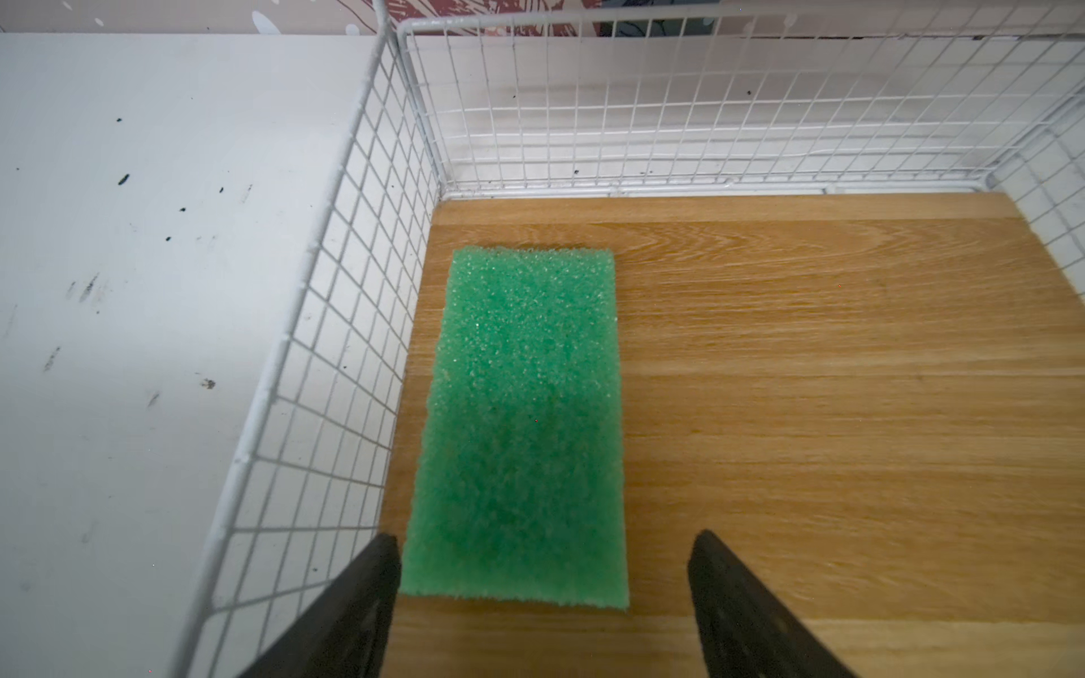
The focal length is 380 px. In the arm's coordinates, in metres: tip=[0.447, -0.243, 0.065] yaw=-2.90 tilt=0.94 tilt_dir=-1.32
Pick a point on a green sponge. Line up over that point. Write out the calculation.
Green sponge: pixel (517, 521)
Spot straight below the gripper: (538, 549)
Offset right in the image ≈ -0.006 m
Offset up in the image ≈ 0.008 m
Image right, in the arm's axes = (cos(yaw), sin(yaw)) = (cos(-2.90), sin(-2.90)) = (-0.971, -0.239)
Image up, in the arm's axes = (-sin(yaw), cos(yaw)) = (0.239, -0.971)
Move = offset right · image right + offset up · image up = -0.006 · (-0.971, -0.239) + 0.008 · (0.239, -0.971) = (0.008, -0.006) m
New position = tip + move = (0.447, -0.243) + (0.008, -0.006) = (0.455, -0.249) m
Length of the move = √(0.008² + (-0.006)²) = 0.010 m
Lined up to begin with (within 0.02 m)? 0.010 < 0.02, so yes
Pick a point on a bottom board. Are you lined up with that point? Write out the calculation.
Bottom board: pixel (853, 340)
Spot straight below the gripper: (538, 549)
Offset right in the image ≈ 0.132 m
Offset up in the image ≈ 0.071 m
Image right, in the arm's axes = (cos(yaw), sin(yaw)) = (cos(-2.90), sin(-2.90)) = (-0.971, -0.239)
Image up, in the arm's axes = (-sin(yaw), cos(yaw)) = (0.239, -0.971)
Move = offset right · image right + offset up · image up = 0.132 · (-0.971, -0.239) + 0.071 · (0.239, -0.971) = (-0.111, -0.100) m
New position = tip + move = (0.447, -0.243) + (-0.111, -0.100) = (0.336, -0.343) m
Length of the move = √((-0.111)² + (-0.100)²) = 0.149 m
Lined up (within 0.02 m)? 0.149 ≥ 0.02, so no
